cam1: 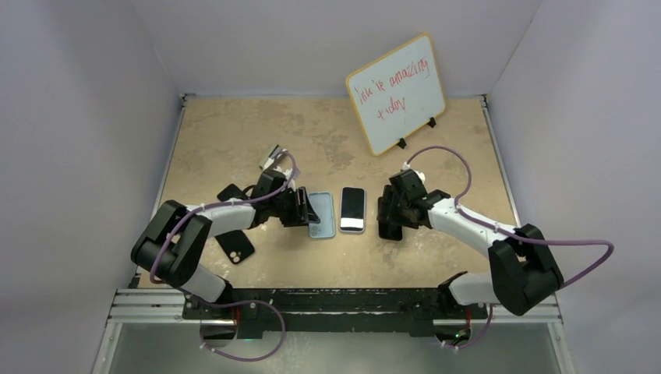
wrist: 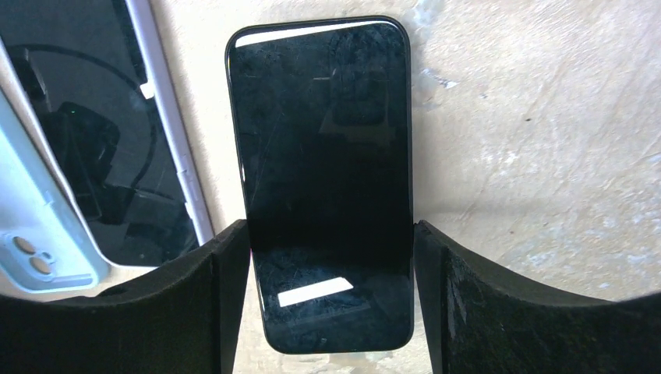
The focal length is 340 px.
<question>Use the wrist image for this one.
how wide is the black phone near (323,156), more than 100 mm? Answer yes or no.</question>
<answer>No</answer>
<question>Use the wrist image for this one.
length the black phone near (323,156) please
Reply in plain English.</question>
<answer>It's 146 mm long.</answer>
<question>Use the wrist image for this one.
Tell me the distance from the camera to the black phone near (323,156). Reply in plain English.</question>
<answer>Roughly 136 mm from the viewpoint.</answer>
